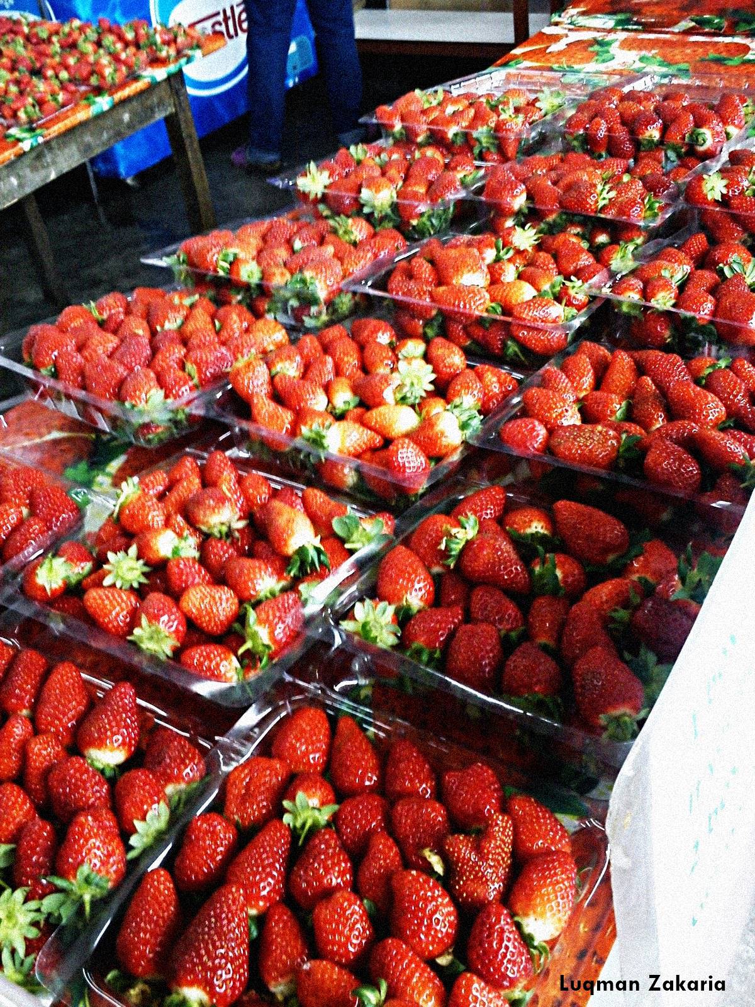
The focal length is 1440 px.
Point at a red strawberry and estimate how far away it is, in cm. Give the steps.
Location: (149, 926)
Endpoints: (137, 978), (163, 867)
Size in the image = sqrt((163 - 137)^2 + (978 - 867)^2) = 114 px
Real size ≈ 4.5 cm
Depth = focal length * real size / size in the image = 1440 * 4.5 / 114 = 56.8 cm
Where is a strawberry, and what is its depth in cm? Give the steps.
Location: (89, 861)
Endpoints: (65, 921), (105, 809)
Size in the image = sqrt((105 - 65)^2 + (921 - 809)^2) = 119 px
Real size ≈ 4.8 cm
Depth = focal length * real size / size in the image = 1440 * 4.8 / 119 = 58.1 cm
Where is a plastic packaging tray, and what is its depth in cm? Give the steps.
Location: (489, 703)
Endpoints: (377, 676), (692, 516)
Size in the image = sqrt((692 - 377)^2 + (676 - 516)^2) = 353 px
Real size ≈ 16.3 cm
Depth = focal length * real size / size in the image = 1440 * 16.3 / 353 = 66.5 cm
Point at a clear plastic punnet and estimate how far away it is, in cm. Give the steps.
Location: (545, 575)
Endpoints: (333, 644), (717, 566)
Size in the image = sqrt((717 - 333)^2 + (644 - 566)^2) = 392 px
Real size ≈ 18.2 cm
Depth = focal length * real size / size in the image = 1440 * 18.2 / 392 = 66.9 cm
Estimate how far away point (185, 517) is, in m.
0.75
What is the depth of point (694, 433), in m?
0.75
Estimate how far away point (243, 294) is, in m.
0.97
